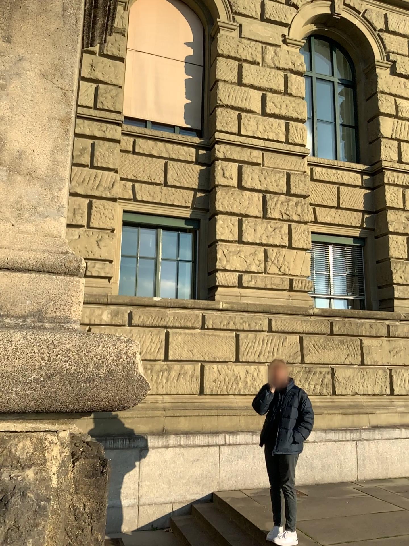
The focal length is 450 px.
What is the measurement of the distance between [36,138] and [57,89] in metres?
0.14

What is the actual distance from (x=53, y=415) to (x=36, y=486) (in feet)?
0.42

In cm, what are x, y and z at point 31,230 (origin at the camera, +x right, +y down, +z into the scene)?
(-39, -8, 102)

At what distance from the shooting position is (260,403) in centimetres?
498

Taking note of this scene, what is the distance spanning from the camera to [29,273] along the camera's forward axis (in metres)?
0.98

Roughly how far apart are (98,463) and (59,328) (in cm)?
33

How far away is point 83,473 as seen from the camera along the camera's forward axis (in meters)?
0.95

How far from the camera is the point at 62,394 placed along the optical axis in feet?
2.65

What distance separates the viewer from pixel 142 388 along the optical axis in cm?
85

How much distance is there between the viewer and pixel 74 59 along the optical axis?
1.14 meters

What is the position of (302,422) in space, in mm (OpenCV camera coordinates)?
(1042, 1633, 4785)

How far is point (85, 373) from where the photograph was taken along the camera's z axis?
2.67 ft

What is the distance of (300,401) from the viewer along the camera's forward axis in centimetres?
484

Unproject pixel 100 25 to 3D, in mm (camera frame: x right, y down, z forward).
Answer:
(-342, -797, 1500)

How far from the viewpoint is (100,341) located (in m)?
0.84
